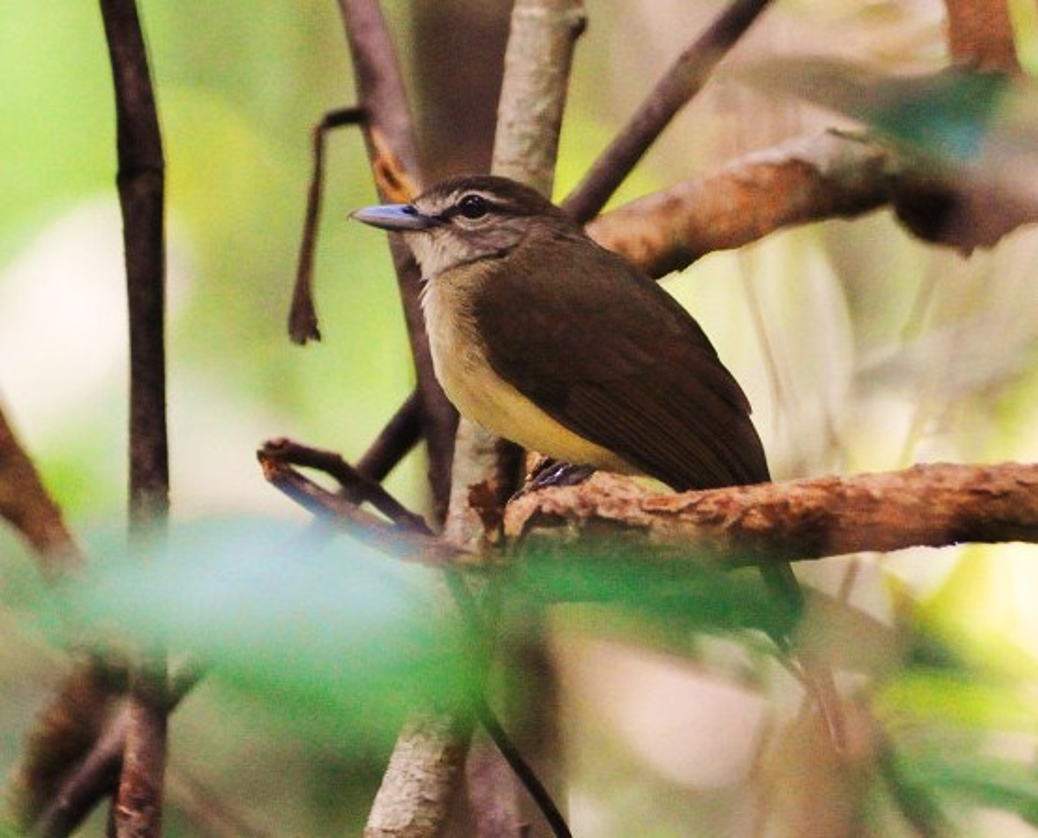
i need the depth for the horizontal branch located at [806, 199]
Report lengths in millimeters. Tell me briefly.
Approximately 564 mm.
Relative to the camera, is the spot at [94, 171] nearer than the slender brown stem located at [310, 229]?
No.
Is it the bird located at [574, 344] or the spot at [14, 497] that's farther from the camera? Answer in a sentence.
The bird located at [574, 344] lies farther out.
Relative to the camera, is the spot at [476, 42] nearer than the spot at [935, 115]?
No.
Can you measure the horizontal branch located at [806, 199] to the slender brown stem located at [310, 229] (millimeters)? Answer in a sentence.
It's about 127 mm.
